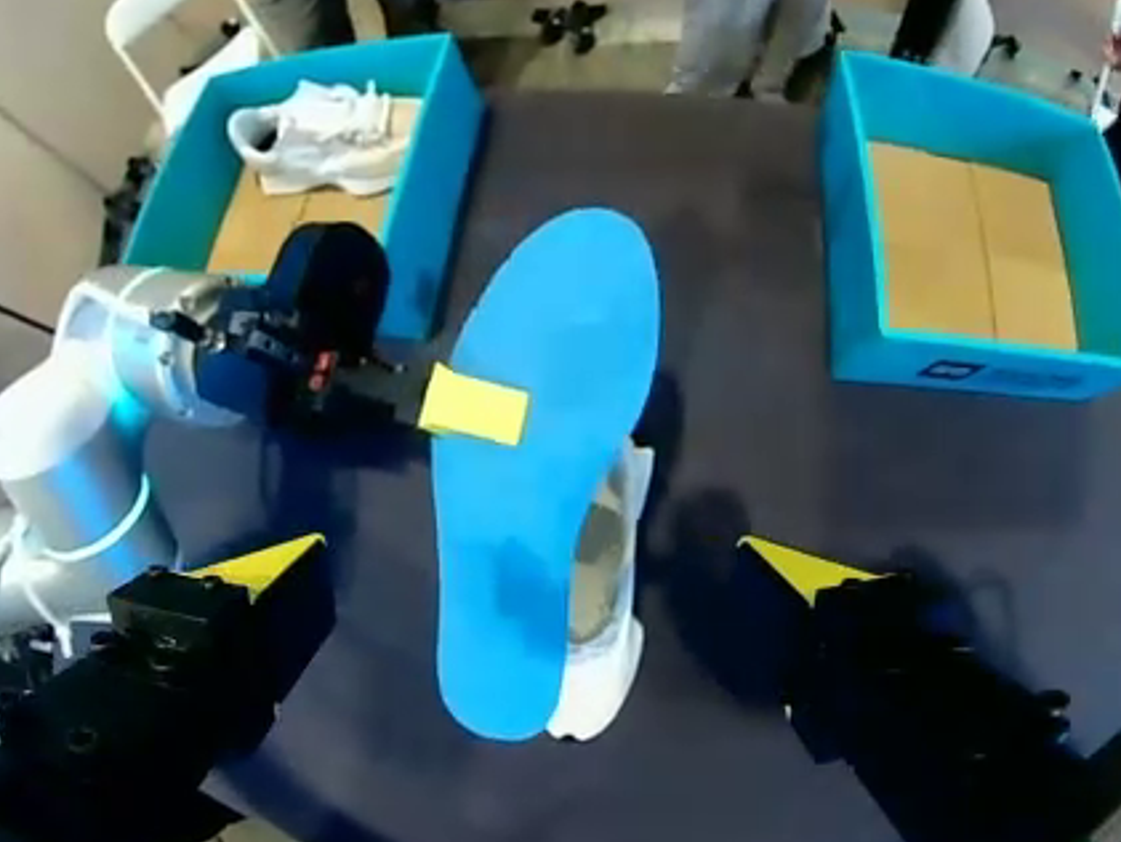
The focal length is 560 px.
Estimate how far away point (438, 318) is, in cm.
58.7
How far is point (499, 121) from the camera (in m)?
0.651
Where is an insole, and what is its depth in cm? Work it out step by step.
Location: (563, 326)
Endpoints: (435, 441), (594, 488)
Apparent size = √((594 − 435)² + (488 − 441)²) = 166 px
Physical size ≈ 7.0 cm
Depth = focal length × physical size / apparent size = 560 × 7.0 / 166 = 23.6 cm
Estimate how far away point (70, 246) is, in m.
1.522
